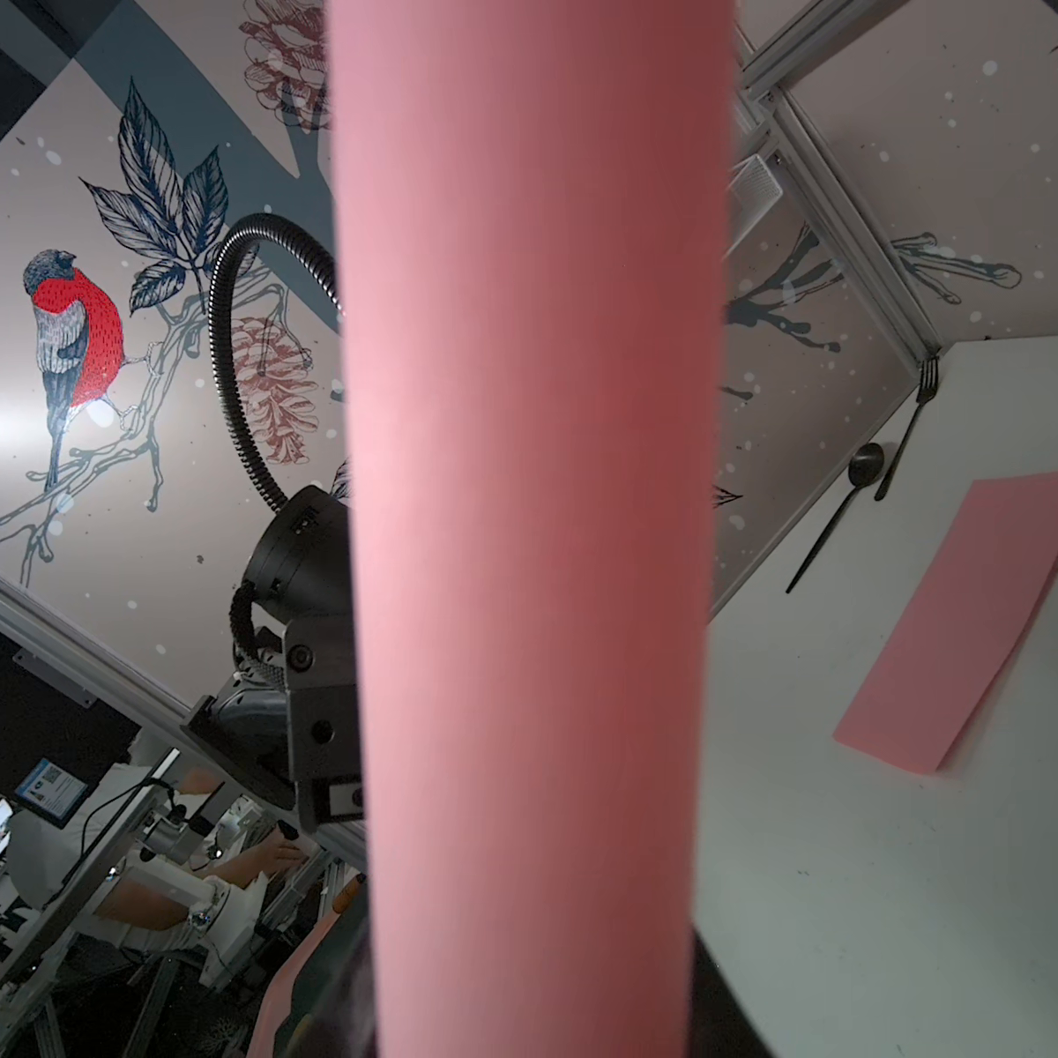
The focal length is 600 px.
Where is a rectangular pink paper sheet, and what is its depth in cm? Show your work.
Location: (957, 633)
Endpoints: (884, 761), (1044, 474)
Apparent span = sqrt((1044 - 884)^2 + (761 - 474)^2) = 329 px
Real span: about 30.1 cm
Distance = focal length * real span / apparent span = 600 * 30.1 / 329 = 54.9 cm
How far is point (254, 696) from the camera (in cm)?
39.8
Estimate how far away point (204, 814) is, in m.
0.882
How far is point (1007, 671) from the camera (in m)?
0.474
